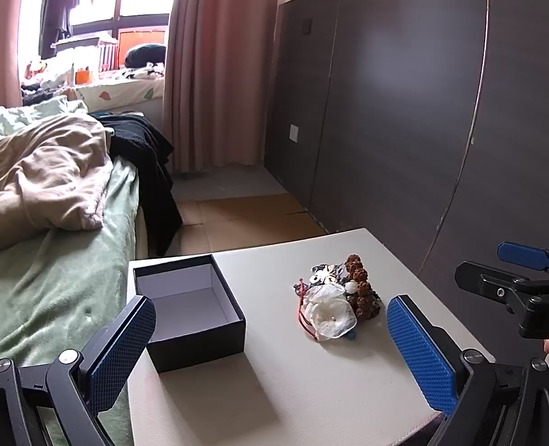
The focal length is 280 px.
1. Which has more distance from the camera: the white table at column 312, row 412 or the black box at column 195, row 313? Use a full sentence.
Between the black box at column 195, row 313 and the white table at column 312, row 412, the greater distance from the camera belongs to the black box.
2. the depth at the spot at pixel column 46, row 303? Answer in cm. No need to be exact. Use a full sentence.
Relative to the camera, the spot at pixel column 46, row 303 sits at a depth of 28 cm.
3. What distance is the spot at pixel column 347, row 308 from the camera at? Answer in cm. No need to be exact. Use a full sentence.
From the viewpoint of this photo, the spot at pixel column 347, row 308 is 33 cm away.
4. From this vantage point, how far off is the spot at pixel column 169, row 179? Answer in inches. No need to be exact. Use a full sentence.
The camera sees the spot at pixel column 169, row 179 at a depth of 50 in.
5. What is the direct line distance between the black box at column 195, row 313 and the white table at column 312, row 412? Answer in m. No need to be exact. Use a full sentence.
In the real scene, the black box at column 195, row 313 and the white table at column 312, row 412 are separated by 0.18 m, point to point.
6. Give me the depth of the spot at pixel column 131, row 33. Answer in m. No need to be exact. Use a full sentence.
The z-distance from the camera to the spot at pixel column 131, row 33 is 1.74 m.
